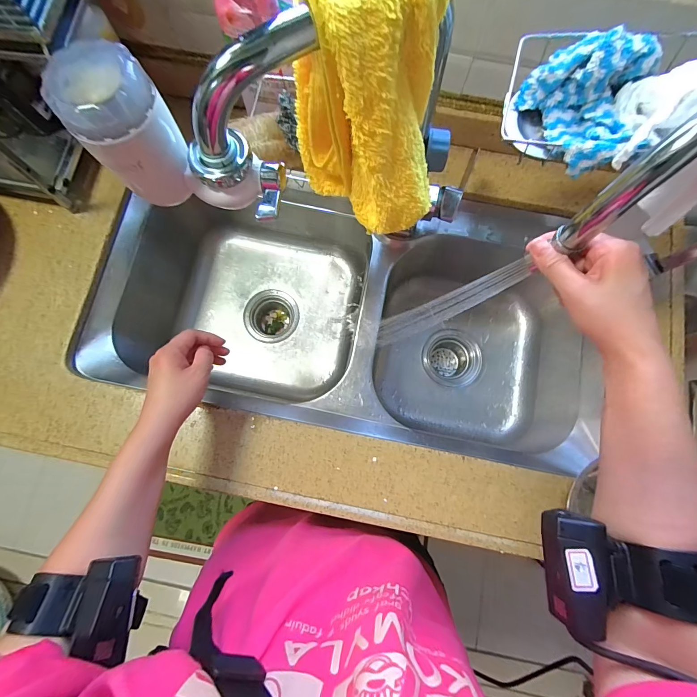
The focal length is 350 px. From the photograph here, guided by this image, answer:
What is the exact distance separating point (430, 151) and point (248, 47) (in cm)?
21.4

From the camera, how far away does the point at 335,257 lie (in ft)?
2.308

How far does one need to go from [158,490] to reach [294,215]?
0.514m

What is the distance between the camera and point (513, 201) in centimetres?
51.2

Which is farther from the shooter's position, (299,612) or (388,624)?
(299,612)

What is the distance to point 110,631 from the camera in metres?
0.238

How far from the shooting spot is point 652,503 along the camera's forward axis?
22.7 centimetres

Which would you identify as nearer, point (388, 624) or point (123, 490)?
point (388, 624)

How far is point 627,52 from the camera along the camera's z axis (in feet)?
0.908

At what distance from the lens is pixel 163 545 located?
1.091 m

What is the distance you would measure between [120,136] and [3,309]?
410mm

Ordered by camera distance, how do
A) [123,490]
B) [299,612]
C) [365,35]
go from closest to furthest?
[365,35], [299,612], [123,490]

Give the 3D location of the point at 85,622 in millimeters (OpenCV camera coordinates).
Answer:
(-180, 187, 238)

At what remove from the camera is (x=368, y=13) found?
20.7cm

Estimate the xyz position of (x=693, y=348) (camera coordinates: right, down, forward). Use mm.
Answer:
(1093, 1, 1103)

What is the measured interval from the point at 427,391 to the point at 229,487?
0.371 metres

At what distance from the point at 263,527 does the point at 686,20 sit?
72.1cm

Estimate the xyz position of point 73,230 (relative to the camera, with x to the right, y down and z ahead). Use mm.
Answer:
(-392, -168, 495)

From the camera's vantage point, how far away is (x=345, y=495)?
1.409 feet

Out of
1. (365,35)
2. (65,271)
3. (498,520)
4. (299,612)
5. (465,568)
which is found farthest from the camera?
(465,568)

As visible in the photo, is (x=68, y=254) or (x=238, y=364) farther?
(x=238, y=364)

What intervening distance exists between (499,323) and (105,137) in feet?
2.068

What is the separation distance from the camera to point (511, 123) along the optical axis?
0.332m
